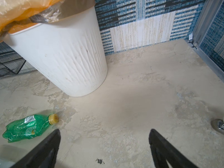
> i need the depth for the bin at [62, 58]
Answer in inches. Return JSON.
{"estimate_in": 8.9}
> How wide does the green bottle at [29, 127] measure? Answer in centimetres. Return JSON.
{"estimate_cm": 6.7}
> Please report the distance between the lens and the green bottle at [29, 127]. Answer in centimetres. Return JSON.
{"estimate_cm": 30.2}
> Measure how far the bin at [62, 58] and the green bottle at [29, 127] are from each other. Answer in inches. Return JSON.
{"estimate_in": 9.8}
